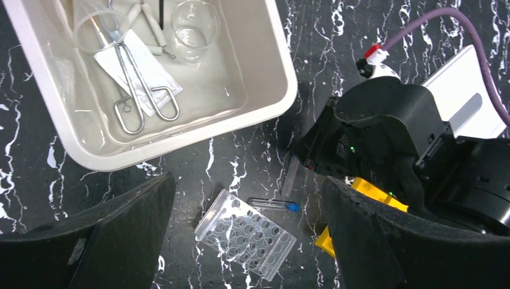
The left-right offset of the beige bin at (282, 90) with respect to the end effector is 4 cm right.
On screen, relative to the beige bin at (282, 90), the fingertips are lower.
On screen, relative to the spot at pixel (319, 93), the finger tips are lower.
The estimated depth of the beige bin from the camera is 26 cm.
